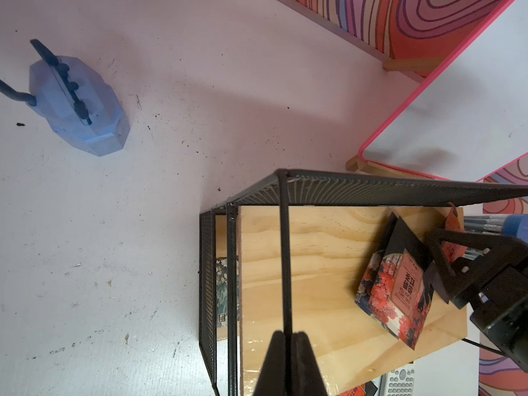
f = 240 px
Operator: By how much should the gripper move forward to bring its tips level with the orange label located at (408, 277)? Tell me briefly.
Robot: 4.7 in more.
Operator: The orange label located at (408, 277) is on the left or the right of the end effector? Answer in a sentence.
Robot: I'm going with right.
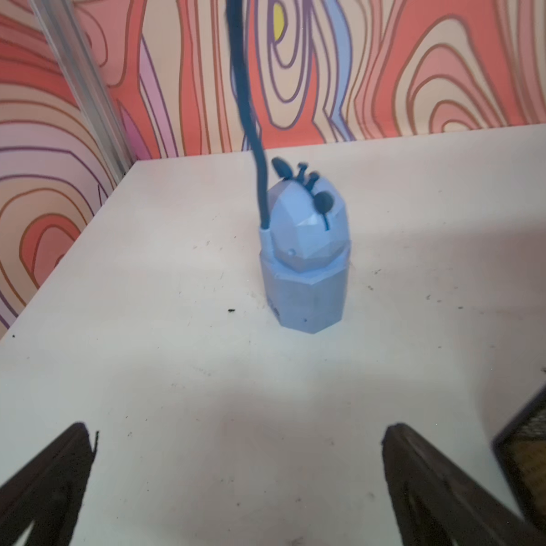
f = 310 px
Operator: By how much should the gripper move forward to bring its tips level with the small blue desk lamp located at (302, 209)? Tell me briefly.
Robot: 3.9 in more.
Operator: The small blue desk lamp located at (302, 209) is on the left or the right of the end effector? Answer in a sentence.
Robot: I'm going with right.
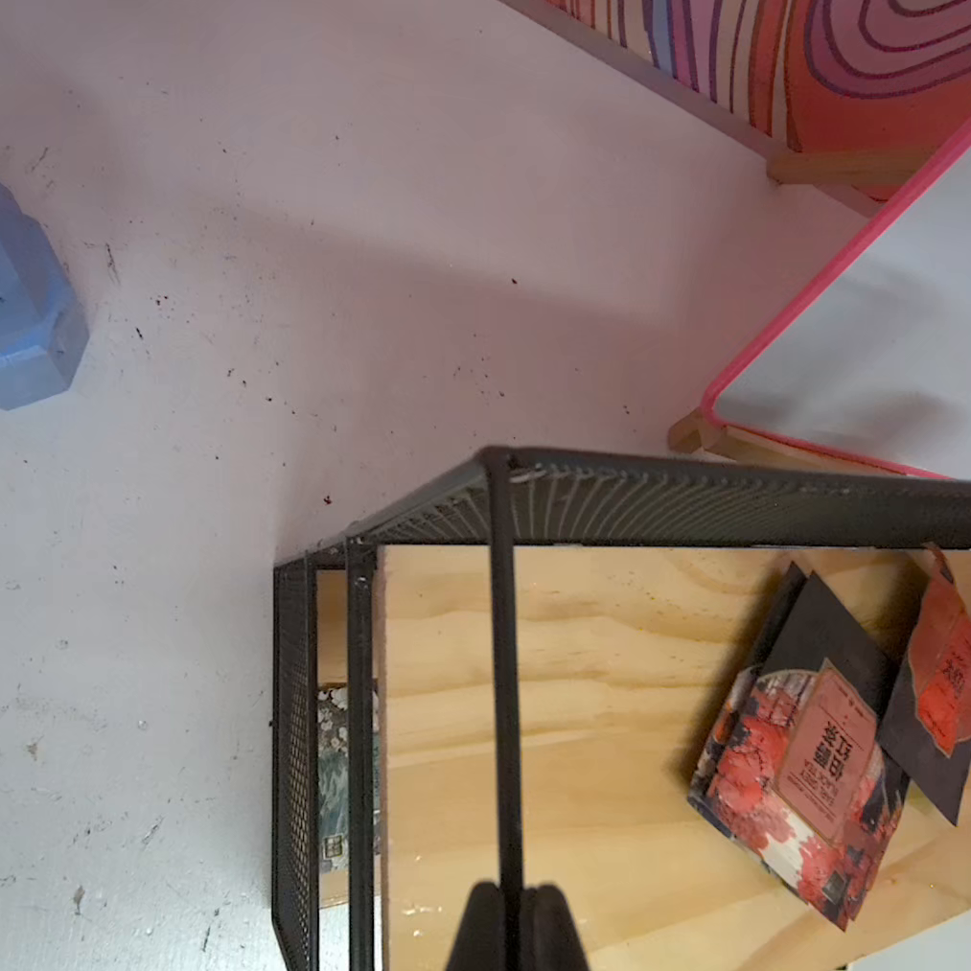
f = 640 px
Operator: By how much should the gripper move forward to bring its tips level with the orange label located at (835, 732)? Tell me briefly.
Robot: 4.7 in more.
Operator: The orange label located at (835, 732) is on the left or the right of the end effector? Answer in a sentence.
Robot: I'm going with right.
